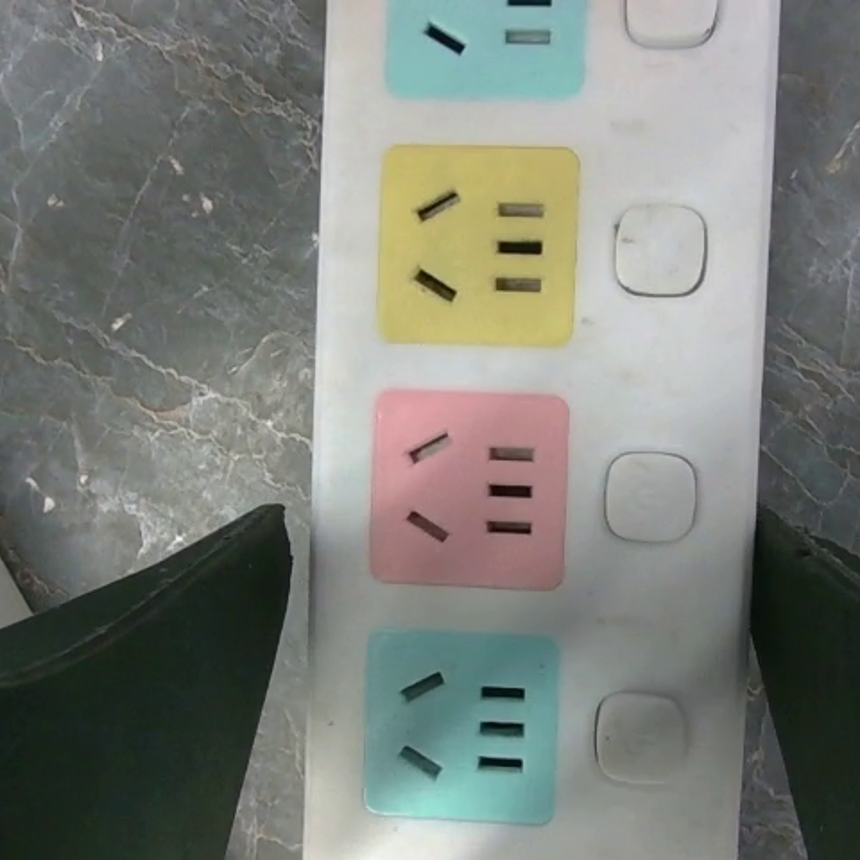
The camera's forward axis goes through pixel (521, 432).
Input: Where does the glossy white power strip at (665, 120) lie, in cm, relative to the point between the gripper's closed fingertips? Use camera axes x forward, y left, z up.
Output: (-2.3, -2.5, 6.8)
